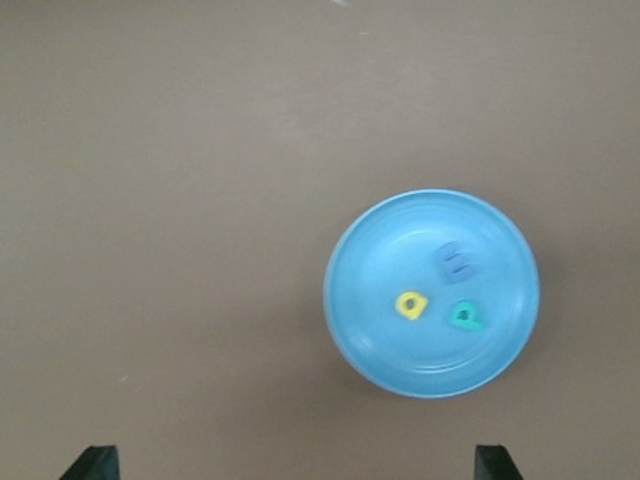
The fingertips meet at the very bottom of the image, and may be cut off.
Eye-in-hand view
The approach-axis offset between the TCP and the blue plate located at (431, 275) is 41 cm.
The blue plate located at (431, 275) lies to the gripper's right.
